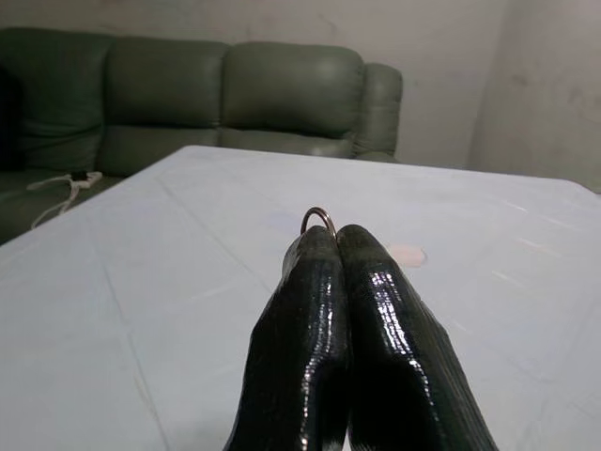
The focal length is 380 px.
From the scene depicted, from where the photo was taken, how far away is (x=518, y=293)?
335 mm

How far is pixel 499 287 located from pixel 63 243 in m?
0.41

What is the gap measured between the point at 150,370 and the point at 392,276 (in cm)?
20.2

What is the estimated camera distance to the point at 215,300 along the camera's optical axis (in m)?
0.29

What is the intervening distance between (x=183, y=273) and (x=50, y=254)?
12.6 centimetres

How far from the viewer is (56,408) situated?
7.72 inches

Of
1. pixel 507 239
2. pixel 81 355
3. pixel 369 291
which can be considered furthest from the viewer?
pixel 507 239

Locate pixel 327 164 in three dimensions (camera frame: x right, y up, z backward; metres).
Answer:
(0.056, 0.127, -0.841)

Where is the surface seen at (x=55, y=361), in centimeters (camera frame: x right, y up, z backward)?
(-14.5, -8.2, -22.5)

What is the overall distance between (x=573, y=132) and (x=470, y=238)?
2.414 ft

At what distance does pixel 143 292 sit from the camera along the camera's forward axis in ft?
0.96

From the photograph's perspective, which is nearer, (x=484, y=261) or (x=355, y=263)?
(x=355, y=263)

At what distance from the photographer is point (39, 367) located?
0.721 ft

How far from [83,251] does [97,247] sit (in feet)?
0.04

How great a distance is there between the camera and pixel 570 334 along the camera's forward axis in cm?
28.5

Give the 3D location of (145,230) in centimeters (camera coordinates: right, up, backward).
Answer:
(-16.3, -0.8, -39.7)

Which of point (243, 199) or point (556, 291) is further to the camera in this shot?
point (243, 199)

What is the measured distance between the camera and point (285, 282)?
2.77 inches

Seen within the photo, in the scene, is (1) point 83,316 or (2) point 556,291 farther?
(2) point 556,291

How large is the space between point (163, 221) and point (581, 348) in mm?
394

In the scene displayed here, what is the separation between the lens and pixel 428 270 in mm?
360

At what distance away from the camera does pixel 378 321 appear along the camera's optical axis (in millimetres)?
62

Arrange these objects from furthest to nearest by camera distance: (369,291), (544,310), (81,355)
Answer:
(544,310) > (81,355) > (369,291)
